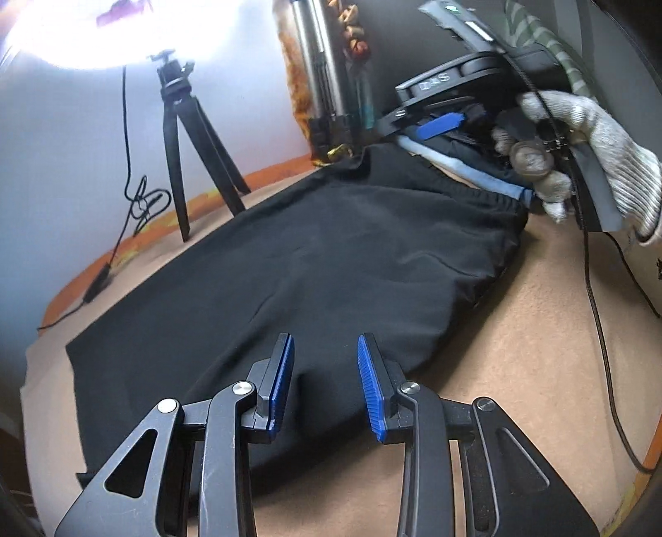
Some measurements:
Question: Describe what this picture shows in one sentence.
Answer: A gripper with blue-padded jaws is held over a black piece of clothing on a brown surface, while a gloved hand holds another gripper device at the upper right.

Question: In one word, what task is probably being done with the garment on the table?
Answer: Folding

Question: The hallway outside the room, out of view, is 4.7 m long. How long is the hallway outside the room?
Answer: The hallway is 4.7 m long.

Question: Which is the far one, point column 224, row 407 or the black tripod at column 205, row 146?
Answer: The black tripod at column 205, row 146

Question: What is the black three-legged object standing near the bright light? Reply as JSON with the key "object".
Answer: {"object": "tripod"}

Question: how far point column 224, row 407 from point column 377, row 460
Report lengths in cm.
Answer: 9.0 centimeters

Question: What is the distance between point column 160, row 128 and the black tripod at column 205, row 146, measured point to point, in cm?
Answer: 14.6 centimeters

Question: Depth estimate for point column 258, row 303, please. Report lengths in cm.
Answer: 17.2 centimeters

